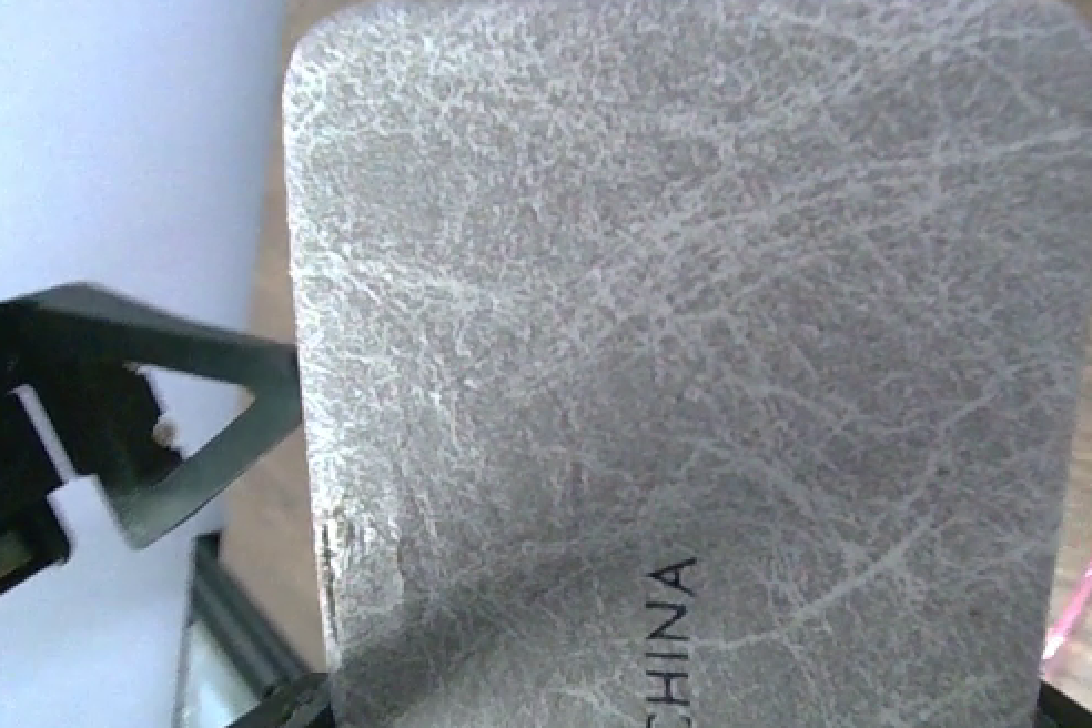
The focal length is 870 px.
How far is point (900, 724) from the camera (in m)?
0.075
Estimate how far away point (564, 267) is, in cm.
7.0
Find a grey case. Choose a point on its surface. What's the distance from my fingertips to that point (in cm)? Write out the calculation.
Where the fingertips would meet: at (664, 719), depth: about 9.5 cm
Grey case: at (695, 285), depth: about 6.9 cm
Forward = object depth - fingertip depth = 6.9 - 9.5 = -2.6 cm
Right of the fingertips: about 0.2 cm
Down from the fingertips: about -4.4 cm
Total distance = sqrt(forward^2 + right^2 + down^2) = sqrt((-2.6)^2 + 0.2^2 + (-4.4)^2) = 5.1 cm
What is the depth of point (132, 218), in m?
0.565
